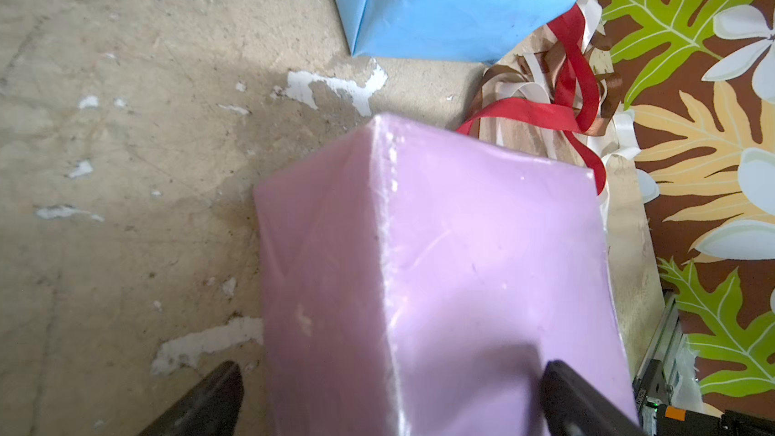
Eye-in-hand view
### Tell me the up/down offset of the lilac gift box located at (435, 261) relative to the end effector's line of sight in the wrist image. Answer in meters. Format: JSON Use signs: + is up.
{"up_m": 0.045}

### I'd like the distance from the camera to the lilac gift box located at (435, 261). Answer in meters. Format: JSON
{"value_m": 0.071}

### L/R offset to the lilac gift box located at (435, 261) from the tips (meters)? Format: JSON Count left as positive.
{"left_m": -0.009}

